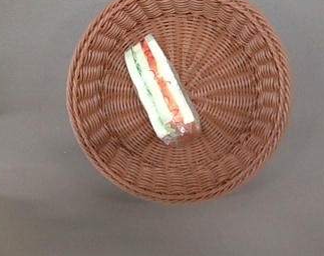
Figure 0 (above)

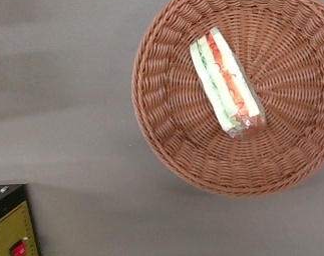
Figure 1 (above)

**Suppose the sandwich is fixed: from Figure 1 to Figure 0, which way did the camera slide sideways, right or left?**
Right

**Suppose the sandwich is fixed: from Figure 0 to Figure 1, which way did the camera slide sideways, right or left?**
Left

